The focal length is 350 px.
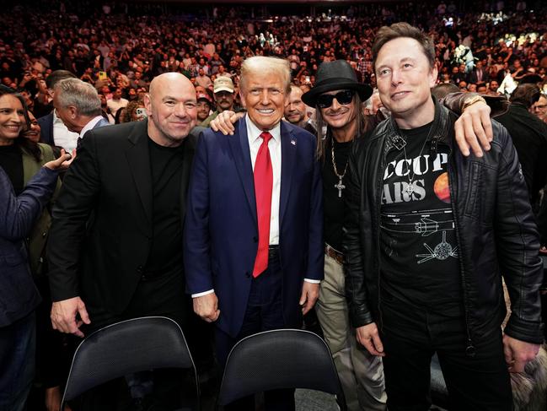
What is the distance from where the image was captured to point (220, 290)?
1868 millimetres

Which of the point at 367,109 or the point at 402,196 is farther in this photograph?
the point at 367,109

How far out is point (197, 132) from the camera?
7.29 feet

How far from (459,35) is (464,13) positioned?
524cm

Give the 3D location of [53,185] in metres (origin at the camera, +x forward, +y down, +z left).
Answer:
(2.03, -0.12, 1.27)

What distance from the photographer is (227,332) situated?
1.87 metres

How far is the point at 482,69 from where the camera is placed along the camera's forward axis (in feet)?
41.0

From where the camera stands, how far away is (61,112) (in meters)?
2.70

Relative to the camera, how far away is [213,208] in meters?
1.81

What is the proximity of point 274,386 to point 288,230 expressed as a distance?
2.42ft

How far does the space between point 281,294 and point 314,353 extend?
1.35 feet

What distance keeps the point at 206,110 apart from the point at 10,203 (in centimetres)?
379

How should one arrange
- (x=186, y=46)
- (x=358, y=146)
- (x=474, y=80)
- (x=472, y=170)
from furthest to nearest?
(x=186, y=46), (x=474, y=80), (x=358, y=146), (x=472, y=170)

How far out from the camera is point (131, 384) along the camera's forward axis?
8.17ft

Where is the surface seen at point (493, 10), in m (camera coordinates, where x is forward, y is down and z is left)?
(22.48, -12.42, -14.03)

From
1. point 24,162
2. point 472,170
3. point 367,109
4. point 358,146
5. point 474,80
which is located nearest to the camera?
point 472,170

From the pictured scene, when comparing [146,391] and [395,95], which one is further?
[146,391]

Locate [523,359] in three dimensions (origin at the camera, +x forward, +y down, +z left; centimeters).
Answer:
(146, 63, -104)

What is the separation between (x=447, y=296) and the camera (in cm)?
149

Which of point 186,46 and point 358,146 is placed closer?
point 358,146

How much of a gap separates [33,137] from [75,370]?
83.2 inches

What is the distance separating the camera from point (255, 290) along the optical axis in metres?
1.88

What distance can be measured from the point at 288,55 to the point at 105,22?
1044 centimetres
